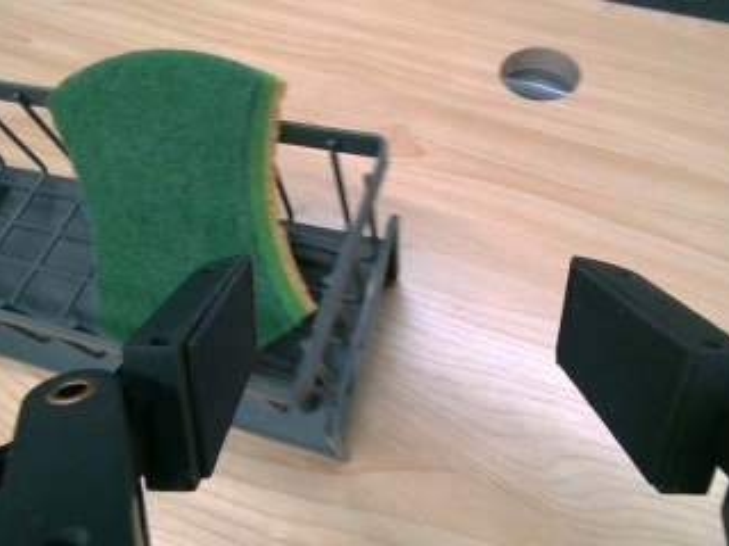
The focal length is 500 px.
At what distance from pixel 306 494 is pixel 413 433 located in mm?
53

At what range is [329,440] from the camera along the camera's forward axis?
195 millimetres

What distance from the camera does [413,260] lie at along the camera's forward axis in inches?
10.23

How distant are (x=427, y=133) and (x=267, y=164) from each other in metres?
0.161

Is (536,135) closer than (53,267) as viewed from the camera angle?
No

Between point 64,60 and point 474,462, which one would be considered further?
point 64,60

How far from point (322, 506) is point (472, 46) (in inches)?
11.61

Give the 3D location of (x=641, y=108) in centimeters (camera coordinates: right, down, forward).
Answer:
(16.6, -9.9, 29.4)

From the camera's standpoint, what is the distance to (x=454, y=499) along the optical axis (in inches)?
8.07

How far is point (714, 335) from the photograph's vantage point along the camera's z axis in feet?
0.226

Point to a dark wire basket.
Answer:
(342, 142)

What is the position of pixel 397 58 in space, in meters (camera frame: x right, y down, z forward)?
(0.022, -0.146, 0.334)

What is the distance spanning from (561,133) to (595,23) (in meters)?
0.104

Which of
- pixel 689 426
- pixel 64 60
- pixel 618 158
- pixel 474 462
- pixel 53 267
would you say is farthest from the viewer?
pixel 64 60

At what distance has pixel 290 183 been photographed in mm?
293

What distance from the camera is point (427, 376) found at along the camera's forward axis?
0.230 meters

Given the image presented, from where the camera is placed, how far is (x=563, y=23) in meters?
0.335

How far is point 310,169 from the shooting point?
29.6cm
